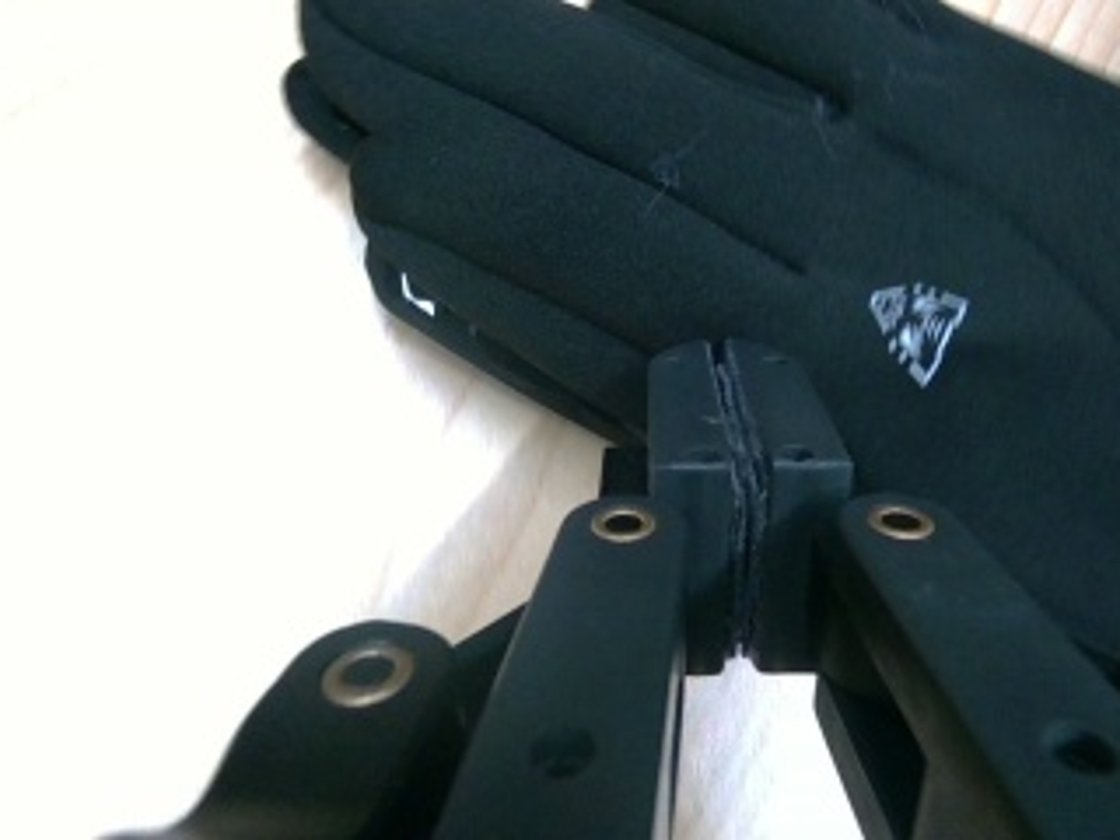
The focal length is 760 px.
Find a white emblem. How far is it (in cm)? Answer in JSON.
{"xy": [918, 313], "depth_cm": 11.2}
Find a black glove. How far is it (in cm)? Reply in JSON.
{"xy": [1079, 302], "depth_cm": 11.2}
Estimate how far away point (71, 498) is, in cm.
10.6
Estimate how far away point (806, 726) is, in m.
0.114
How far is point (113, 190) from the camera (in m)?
0.123
